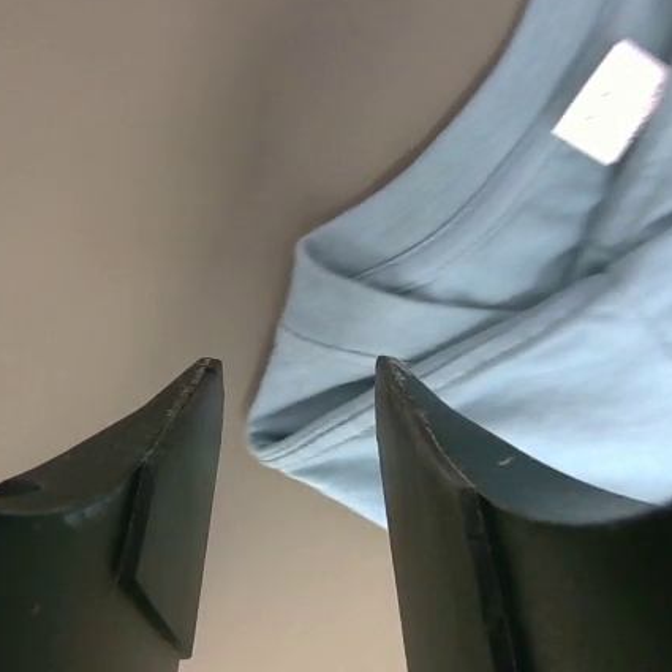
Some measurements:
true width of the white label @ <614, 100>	1.8 cm
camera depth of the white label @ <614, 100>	15.3 cm
